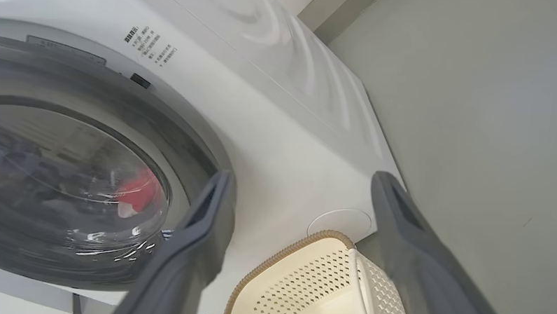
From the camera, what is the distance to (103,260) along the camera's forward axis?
1.876 ft

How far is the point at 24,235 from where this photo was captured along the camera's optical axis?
1.855 feet

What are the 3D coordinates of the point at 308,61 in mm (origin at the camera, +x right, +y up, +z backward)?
(50, 163, -572)

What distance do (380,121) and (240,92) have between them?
17.51 inches

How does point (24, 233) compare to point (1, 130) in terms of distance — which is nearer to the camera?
point (1, 130)

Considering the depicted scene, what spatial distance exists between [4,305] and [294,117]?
1856mm

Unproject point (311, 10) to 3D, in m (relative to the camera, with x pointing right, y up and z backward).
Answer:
(0.108, 0.491, -1.112)

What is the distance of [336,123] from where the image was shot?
505mm

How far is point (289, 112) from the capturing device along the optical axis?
0.409 meters

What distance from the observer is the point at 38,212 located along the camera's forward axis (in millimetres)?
566

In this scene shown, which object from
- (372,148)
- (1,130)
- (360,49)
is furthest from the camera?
(360,49)

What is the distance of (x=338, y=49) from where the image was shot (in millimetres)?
1045

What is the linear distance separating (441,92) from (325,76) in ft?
0.779

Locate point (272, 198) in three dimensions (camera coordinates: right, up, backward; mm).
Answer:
(-9, -59, -510)

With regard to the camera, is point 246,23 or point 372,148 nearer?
point 246,23

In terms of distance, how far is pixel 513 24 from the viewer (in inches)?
23.06

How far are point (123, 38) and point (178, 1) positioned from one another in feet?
0.232

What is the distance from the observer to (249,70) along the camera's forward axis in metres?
0.393

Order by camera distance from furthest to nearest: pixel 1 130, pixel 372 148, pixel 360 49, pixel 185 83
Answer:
1. pixel 360 49
2. pixel 372 148
3. pixel 1 130
4. pixel 185 83

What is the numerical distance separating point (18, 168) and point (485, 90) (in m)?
0.757

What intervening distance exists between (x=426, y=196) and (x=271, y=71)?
33.2 centimetres

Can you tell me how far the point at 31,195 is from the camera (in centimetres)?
56.2

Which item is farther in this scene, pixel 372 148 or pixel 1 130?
pixel 372 148
